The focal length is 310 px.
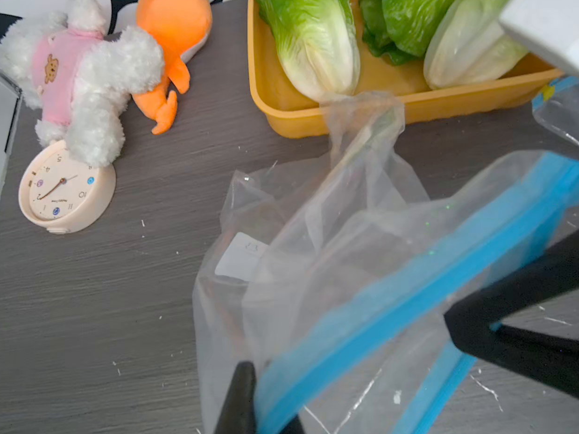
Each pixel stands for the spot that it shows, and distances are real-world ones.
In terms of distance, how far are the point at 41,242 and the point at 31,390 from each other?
170 mm

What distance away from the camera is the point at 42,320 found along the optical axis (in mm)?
357

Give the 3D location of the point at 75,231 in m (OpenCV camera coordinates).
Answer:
(-0.288, 0.018, 0.390)

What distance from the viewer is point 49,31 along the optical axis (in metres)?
0.400

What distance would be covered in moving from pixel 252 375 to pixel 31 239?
1.514 feet

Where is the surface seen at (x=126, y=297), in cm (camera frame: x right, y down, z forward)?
(-19.8, 9.0, 36.1)

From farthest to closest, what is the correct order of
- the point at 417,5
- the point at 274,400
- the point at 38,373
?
the point at 417,5, the point at 38,373, the point at 274,400

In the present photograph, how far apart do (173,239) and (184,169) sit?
9.4 cm

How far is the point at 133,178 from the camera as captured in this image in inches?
16.26

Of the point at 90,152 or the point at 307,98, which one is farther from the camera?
the point at 307,98

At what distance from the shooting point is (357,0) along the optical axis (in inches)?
18.13

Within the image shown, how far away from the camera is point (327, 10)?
1.185 ft

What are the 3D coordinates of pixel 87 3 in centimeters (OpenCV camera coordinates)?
(-27.5, -27.2, 38.3)

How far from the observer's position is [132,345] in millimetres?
343

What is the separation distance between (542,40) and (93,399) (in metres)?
0.437

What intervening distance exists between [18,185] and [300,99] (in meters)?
0.439

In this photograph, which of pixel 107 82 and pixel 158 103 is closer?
pixel 107 82

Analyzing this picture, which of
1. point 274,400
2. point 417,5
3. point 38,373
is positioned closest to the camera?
point 274,400

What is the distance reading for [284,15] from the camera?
37.7 centimetres

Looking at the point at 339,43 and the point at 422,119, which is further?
the point at 422,119

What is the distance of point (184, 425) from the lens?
12.40 inches

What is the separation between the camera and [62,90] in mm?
382

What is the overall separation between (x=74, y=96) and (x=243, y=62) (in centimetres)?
24.4
